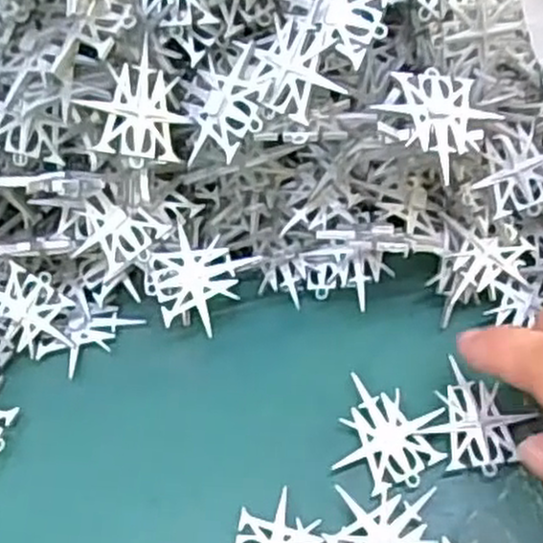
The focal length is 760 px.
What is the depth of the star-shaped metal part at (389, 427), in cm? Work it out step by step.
Endpoints: (340, 418), (445, 458)
Actual size: about 3.8 cm
Size in the image = sqrt((445 - 340)^2 + (458 - 418)^2) = 112 px
Depth = focal length * actual size / size in the image = 760 * 3.8 / 112 = 25.8 cm
